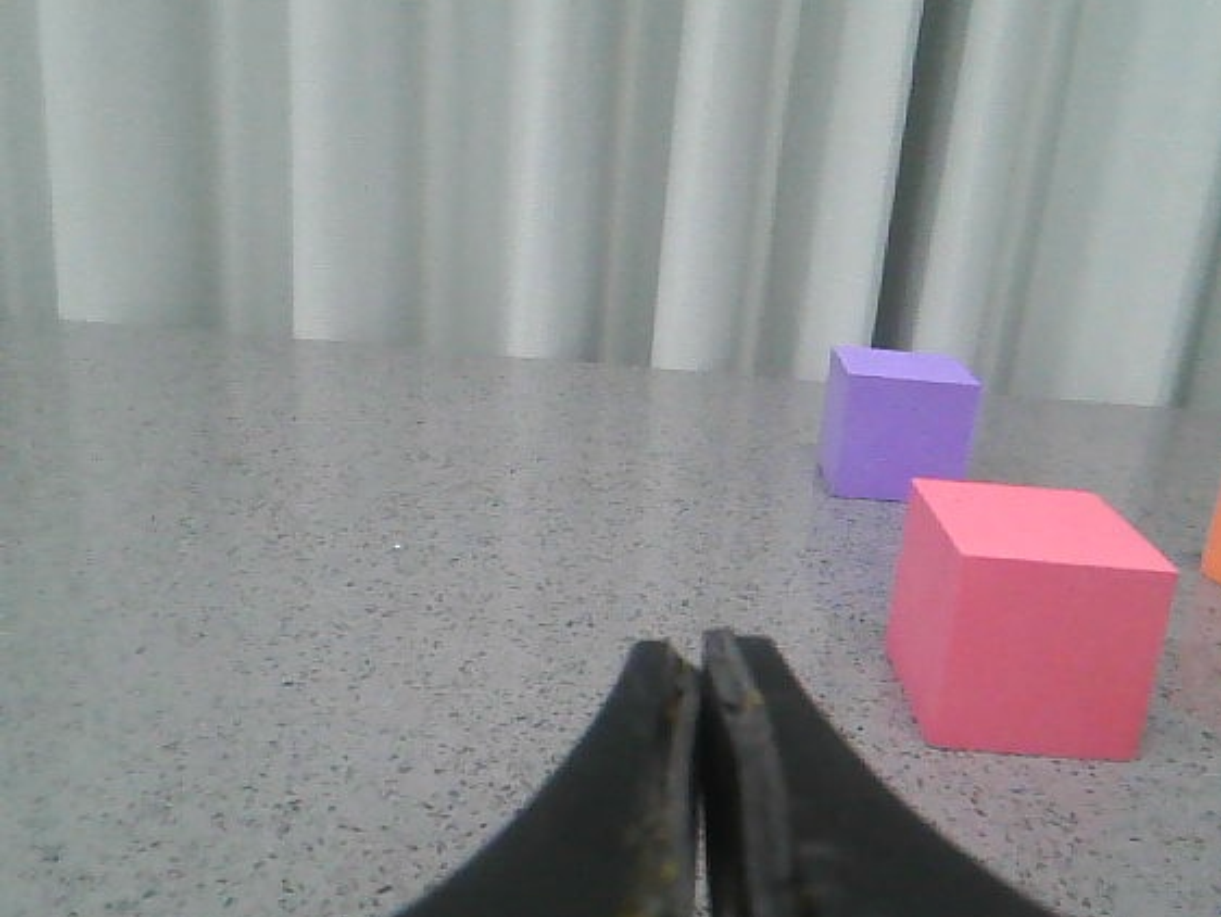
Can I get the width of the red-pink cube at <1030, 596>?
=> Approx. 82mm.
Can you see whether the red-pink cube at <1030, 596> or the purple cube at <900, 407> is farther from the camera?
=> The purple cube.
